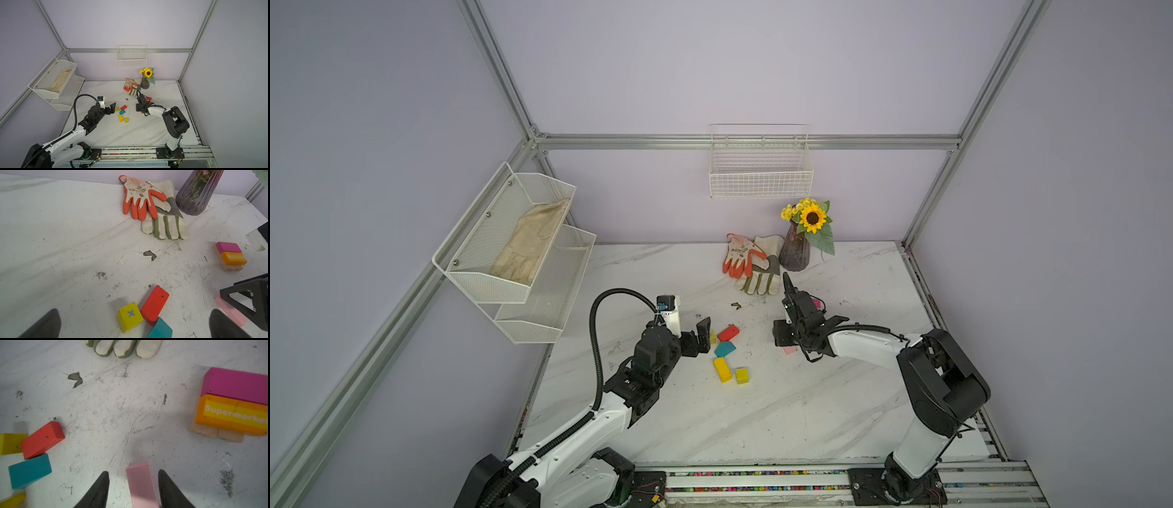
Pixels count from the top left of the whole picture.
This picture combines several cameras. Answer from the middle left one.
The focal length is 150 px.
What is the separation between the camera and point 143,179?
0.523 m

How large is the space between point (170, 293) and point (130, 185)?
12.98 inches

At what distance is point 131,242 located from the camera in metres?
0.362

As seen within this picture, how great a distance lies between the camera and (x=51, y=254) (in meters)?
0.300

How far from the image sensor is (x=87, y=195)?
1.380 ft

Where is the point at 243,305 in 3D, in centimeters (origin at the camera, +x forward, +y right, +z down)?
(26.3, 18.7, 8.0)

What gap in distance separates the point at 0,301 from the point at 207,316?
0.356 metres

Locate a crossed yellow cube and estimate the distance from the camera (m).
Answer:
(129, 316), 0.243 m

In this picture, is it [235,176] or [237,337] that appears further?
[235,176]

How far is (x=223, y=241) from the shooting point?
44.9 centimetres

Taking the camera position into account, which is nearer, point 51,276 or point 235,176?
point 51,276

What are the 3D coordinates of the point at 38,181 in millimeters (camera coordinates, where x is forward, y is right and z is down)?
(406, -270, -192)

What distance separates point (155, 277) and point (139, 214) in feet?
0.552

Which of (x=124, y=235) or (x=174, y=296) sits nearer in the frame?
(x=174, y=296)

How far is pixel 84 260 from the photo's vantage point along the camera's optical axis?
30.8cm

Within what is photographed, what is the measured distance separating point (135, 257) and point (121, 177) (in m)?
0.299

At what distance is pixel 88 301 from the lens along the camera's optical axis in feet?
0.887

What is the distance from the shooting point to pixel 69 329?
24.3cm
